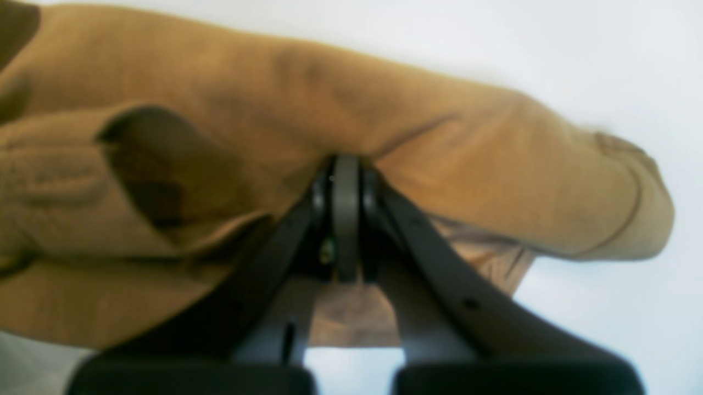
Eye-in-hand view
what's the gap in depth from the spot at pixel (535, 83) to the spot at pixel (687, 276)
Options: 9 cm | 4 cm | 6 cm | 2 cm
4 cm
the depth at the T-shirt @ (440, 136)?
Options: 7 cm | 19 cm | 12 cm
12 cm
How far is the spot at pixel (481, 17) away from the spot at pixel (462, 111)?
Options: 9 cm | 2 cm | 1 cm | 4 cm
4 cm
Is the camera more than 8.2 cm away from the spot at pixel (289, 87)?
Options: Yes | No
Yes
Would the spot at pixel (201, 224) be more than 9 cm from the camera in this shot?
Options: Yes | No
Yes
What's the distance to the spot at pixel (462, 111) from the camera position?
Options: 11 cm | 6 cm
11 cm
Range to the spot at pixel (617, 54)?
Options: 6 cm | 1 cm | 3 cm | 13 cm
13 cm
